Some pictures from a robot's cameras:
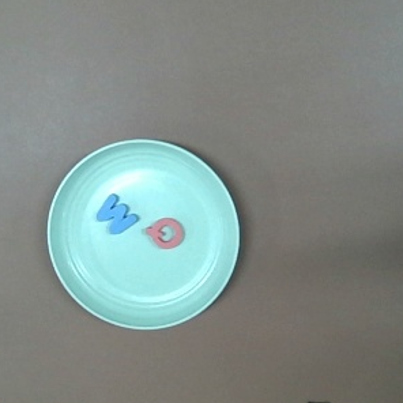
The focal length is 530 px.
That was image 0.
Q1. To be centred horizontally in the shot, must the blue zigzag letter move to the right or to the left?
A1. Right

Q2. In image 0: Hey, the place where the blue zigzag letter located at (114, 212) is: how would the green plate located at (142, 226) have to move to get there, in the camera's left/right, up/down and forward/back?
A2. Left by 2.9 cm, then up by 1.4 cm, then back by 0.4 cm

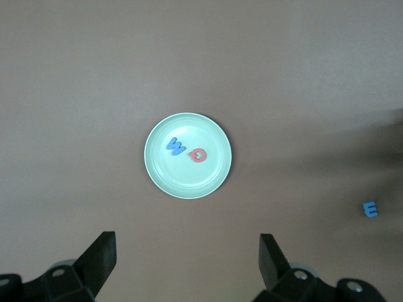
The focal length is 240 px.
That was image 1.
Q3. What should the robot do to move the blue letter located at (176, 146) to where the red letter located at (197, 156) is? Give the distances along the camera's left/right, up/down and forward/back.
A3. Right by 5.0 cm, then down by 2.2 cm, then forward by 0.2 cm

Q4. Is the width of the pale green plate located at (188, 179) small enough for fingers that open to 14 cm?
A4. Nope

